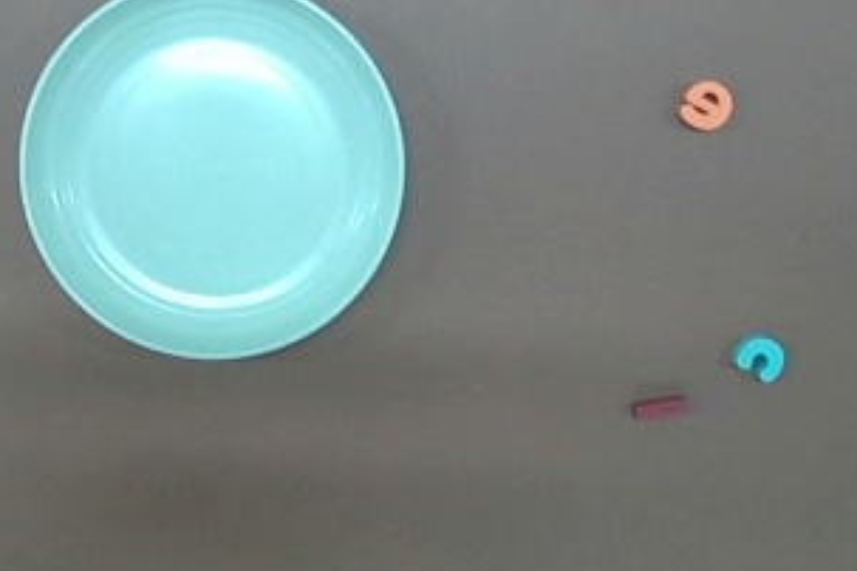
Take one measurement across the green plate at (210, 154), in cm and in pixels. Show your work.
True size ≈ 19.6 cm
Edges: (21, 166), (403, 166)
Size in the image = 403 - 21 = 382 px
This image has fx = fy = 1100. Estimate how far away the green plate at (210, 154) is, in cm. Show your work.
Depth = focal length · true size / size in the image = 1100 · 19.6 / 382 = 56.4 cm
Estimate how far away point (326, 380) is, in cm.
59.7
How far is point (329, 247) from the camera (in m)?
0.58
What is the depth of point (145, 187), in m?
0.58
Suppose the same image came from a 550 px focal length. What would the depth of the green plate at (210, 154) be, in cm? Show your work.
Depth = focal length · true size / size in the image = 550 · 19.6 / 382 = 28.2 cm
